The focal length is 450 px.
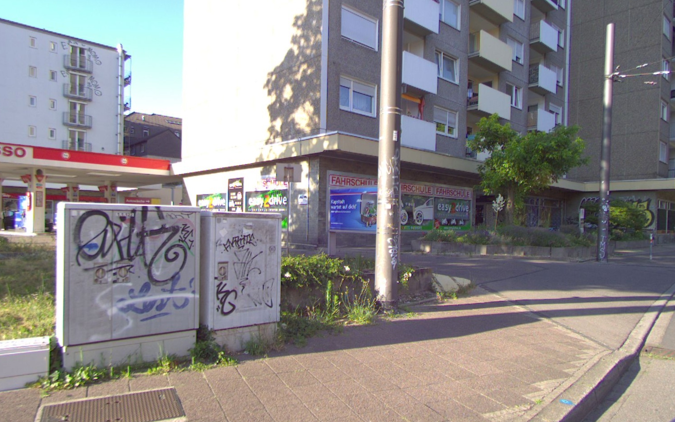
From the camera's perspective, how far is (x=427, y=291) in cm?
787

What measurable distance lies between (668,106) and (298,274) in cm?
3703

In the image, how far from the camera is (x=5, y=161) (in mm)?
21302

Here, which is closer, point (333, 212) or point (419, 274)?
point (419, 274)

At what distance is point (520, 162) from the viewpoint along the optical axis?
17903 millimetres

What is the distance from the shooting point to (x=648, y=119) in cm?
3148

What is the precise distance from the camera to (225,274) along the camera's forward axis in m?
4.27

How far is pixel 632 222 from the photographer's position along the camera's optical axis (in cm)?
2585

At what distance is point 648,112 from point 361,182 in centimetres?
3057

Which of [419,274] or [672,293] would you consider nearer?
[419,274]

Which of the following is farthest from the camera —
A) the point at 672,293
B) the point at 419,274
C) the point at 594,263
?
the point at 594,263

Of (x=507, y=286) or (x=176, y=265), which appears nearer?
(x=176, y=265)

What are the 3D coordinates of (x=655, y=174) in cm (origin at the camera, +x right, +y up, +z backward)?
(2085, 232, -3106)

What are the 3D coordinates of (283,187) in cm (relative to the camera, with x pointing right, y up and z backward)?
(-236, 97, -1905)

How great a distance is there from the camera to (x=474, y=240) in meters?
16.9

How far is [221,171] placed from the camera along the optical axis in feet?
74.8

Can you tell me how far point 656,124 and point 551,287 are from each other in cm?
2829

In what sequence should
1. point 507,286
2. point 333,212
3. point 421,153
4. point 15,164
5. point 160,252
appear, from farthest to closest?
point 15,164 > point 421,153 > point 333,212 > point 507,286 > point 160,252

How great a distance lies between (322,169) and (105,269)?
1398cm

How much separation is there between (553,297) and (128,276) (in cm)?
735

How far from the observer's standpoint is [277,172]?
9.93m

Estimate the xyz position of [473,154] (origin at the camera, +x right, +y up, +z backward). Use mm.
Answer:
(7260, 2903, -24657)

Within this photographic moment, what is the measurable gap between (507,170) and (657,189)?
18.5 meters
